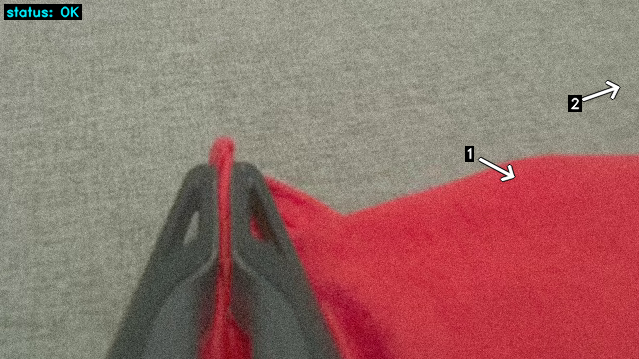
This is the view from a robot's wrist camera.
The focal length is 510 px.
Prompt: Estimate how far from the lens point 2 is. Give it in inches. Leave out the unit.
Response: 5.7

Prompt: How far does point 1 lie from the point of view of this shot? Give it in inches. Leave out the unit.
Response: 4.9

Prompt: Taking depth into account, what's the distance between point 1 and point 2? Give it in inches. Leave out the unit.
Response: 1.8

